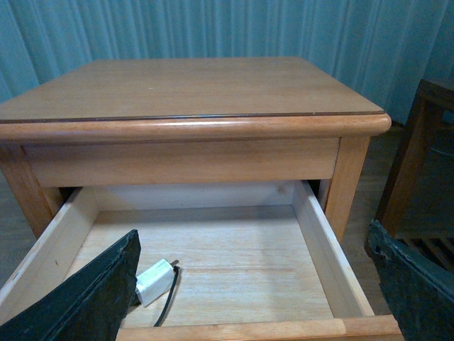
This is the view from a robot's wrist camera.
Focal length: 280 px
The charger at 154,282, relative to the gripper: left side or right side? Left.
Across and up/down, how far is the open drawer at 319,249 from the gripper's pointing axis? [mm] Right 105 millimeters and down 184 millimeters.
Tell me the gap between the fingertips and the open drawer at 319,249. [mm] 278 millimeters.
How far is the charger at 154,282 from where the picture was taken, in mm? 315 millimeters.
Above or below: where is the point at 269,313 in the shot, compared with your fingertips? Below.
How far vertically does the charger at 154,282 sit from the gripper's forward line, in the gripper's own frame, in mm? Down 193 millimeters.
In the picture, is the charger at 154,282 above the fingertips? No.
